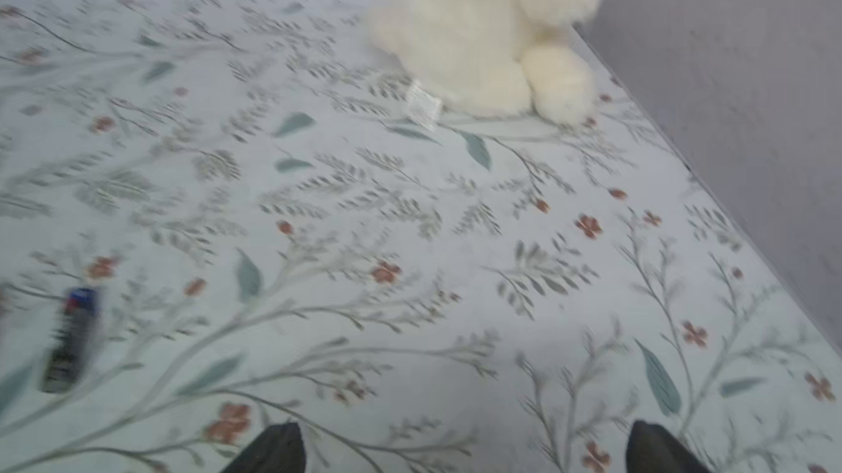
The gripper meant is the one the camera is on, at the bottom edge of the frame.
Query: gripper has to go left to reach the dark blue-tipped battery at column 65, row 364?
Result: Yes
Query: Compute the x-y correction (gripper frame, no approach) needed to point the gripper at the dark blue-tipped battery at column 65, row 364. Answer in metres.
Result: Left 0.165 meters; down 0.041 meters
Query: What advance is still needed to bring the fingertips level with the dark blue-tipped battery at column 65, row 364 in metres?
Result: 0.063 meters
